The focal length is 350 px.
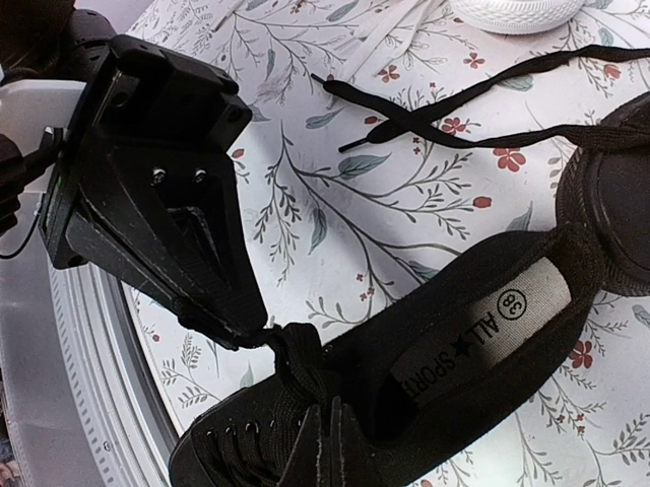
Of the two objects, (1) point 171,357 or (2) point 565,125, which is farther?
(1) point 171,357

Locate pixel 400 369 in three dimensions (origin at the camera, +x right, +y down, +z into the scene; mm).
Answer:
(31, 54, 136)

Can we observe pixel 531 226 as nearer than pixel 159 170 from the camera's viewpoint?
No

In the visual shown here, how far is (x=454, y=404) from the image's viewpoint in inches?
3.97

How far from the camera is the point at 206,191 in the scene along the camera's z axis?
0.437ft

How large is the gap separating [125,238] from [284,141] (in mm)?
145

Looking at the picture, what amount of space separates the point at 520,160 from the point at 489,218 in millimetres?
36

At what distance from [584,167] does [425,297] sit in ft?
0.272

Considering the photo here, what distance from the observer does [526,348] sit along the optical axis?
94 mm

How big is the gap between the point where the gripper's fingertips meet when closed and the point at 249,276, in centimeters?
5.7

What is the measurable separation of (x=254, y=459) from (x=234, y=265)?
87 mm

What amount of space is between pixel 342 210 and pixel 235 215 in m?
0.078

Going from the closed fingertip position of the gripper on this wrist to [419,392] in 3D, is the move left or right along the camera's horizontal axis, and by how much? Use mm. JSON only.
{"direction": "right", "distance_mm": 38}

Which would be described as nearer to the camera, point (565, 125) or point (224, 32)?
point (565, 125)

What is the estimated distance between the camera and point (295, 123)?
22.4cm

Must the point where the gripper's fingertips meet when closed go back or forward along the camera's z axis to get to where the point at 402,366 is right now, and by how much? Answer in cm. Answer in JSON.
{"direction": "forward", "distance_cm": 4.3}

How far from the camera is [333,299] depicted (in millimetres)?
186

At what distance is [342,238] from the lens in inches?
7.52

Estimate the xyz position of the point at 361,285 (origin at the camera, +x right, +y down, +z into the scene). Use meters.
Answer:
(0.018, 0.023, 0.181)

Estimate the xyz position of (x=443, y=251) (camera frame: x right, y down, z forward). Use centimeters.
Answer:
(5.8, 0.5, 16.6)

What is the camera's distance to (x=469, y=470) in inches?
5.31

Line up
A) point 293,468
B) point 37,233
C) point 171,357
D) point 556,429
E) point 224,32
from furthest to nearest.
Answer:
point 37,233 → point 224,32 → point 171,357 → point 556,429 → point 293,468

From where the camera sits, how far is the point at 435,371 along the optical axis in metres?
0.135

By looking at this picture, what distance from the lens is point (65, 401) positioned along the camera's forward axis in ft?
0.975

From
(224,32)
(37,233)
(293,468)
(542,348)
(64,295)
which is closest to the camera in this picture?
(293,468)

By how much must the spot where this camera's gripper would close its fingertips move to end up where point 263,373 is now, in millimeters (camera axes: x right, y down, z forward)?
(-39, 27, 101)

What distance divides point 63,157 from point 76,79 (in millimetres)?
40
